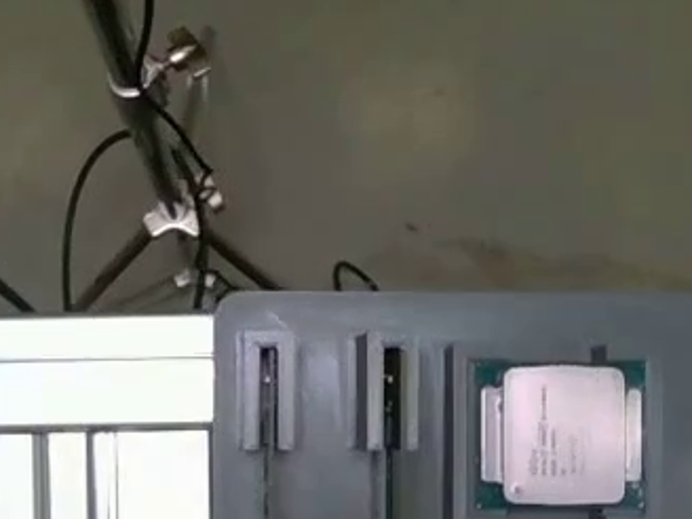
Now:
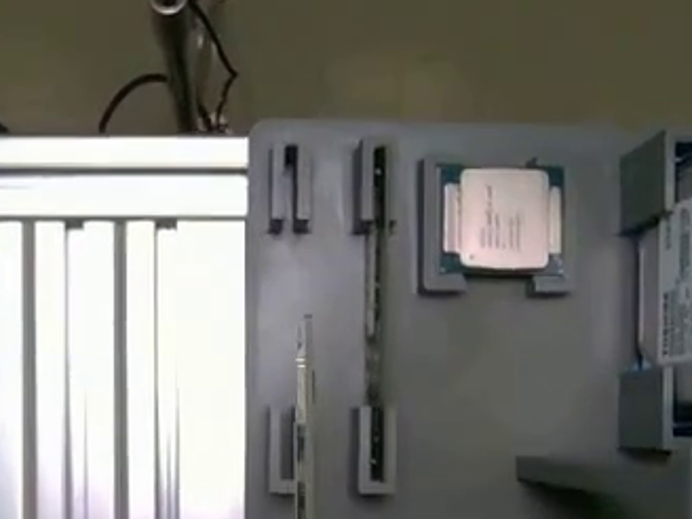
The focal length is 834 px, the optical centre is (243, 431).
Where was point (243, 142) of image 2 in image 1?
[207, 322]
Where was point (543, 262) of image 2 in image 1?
[617, 495]
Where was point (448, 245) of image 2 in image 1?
[486, 472]
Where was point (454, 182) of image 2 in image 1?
[494, 385]
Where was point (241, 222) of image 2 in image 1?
[204, 433]
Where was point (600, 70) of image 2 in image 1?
[627, 100]
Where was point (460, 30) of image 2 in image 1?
[474, 59]
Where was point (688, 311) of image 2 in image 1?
out of view
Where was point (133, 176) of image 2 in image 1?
[58, 369]
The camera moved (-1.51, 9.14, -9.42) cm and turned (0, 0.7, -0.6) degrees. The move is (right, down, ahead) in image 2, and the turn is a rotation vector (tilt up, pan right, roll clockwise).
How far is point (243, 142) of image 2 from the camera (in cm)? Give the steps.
In image 1: (207, 322)
Lens distortion: small
Corrected for the turn = (207, 322) rotated by (0, -0.7, 0.6) degrees = (198, 322)
Disparity in y = 322 − 142 = 180 px
Pixels from centre = 322 − 431 = -109 px
Depth = (focal length × move down − pixels from centre × move ahead) / disparity = (834 × 9.14 − (-109) × (-9.42)) / 180 = (7622.76 − 1026.78) / 180 = 6595.98 / 180 = 36.6 cm
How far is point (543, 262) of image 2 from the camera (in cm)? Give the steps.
In image 1: (617, 495)
Lens distortion: small
Corrected for the turn = (617, 495) rotated by (0, -0.7, 0.6) degrees = (604, 498)
Disparity in y = 498 − 262 = 236 px
Pixels from centre = 498 − 431 = 67 px
Depth = (focal length × move down − pixels from centre × move ahead) / disparity = (834 × 9.14 − 67 × (-9.42)) / 236 = (7622.76 − (-631.14)) / 236 = 8253.9 / 236 = 35.0 cm
